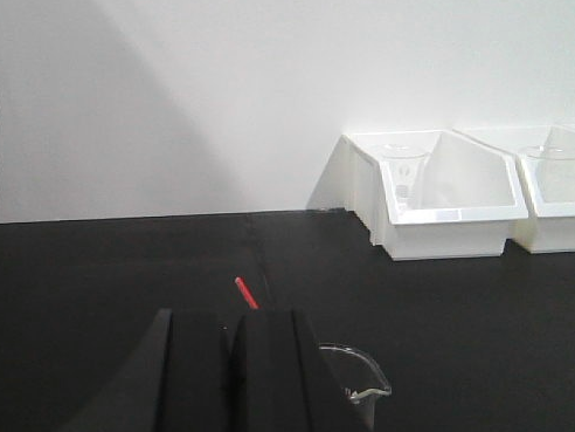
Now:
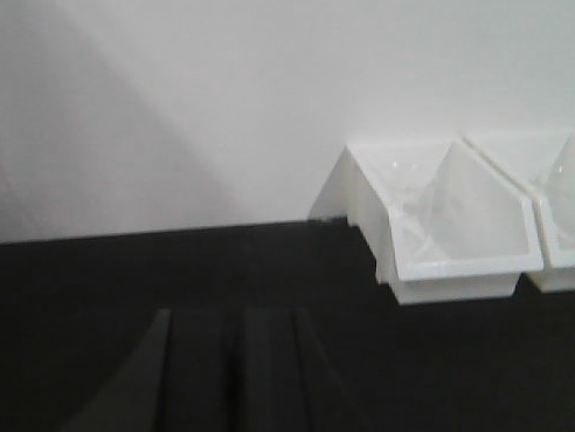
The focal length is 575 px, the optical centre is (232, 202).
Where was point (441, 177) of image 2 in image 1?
[432, 165]
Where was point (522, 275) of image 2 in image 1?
[511, 239]
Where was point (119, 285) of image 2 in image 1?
[125, 247]
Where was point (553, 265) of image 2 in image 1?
[537, 214]
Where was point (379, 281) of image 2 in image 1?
[373, 243]
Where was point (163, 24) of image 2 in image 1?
[177, 13]
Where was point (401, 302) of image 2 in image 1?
[394, 257]
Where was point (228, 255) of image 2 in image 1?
[230, 230]
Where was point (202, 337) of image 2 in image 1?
on the gripper
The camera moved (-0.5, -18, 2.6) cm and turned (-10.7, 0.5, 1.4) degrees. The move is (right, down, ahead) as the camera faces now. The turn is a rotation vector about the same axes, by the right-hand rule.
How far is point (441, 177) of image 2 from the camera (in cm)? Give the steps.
In image 1: (432, 165)
Lens distortion: small
Without the rotation = (432, 165) rotated by (10.7, -0.5, -1.4) degrees = (430, 50)
Disparity in y = 50 − 177 = -127 px
Pixels from centre = 50 − 202 = -152 px
Depth = (focal length × move down − pixels from centre × move ahead) ÷ disparity = (575 × (-18) − (-152) × 2.6) ÷ (-127) = (-10350 − (-395.2)) ÷ (-127) = -9954.8 ÷ (-127) = 78.4 cm
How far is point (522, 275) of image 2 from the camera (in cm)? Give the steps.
In image 1: (511, 239)
Lens distortion: small
Without the rotation = (511, 239) rotated by (10.7, -0.5, -1.4) degrees = (506, 124)
Disparity in y = 124 − 275 = -151 px
Pixels from centre = 124 − 202 = -78 px
Depth = (focal length × move down − pixels from centre × move ahead) ÷ disparity = (575 × (-18) − (-78) × 2.6) ÷ (-151) = (-10350 − (-202.8)) ÷ (-151) = -10147.2 ÷ (-151) = 67.2 cm
